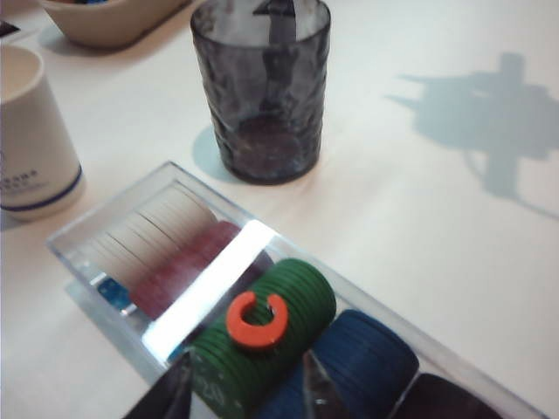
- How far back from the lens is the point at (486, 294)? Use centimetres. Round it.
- roughly 21 cm
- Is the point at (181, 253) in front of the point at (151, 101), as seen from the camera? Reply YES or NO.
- YES
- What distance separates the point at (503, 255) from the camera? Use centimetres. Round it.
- roughly 22 cm
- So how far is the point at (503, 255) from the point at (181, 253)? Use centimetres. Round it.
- roughly 18 cm
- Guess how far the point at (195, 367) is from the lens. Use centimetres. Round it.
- roughly 15 cm
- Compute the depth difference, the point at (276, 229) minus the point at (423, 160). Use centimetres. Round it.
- roughly -4 cm
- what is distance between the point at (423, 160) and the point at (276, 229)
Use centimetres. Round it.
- roughly 12 cm
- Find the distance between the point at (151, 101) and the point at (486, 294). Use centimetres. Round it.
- roughly 28 cm
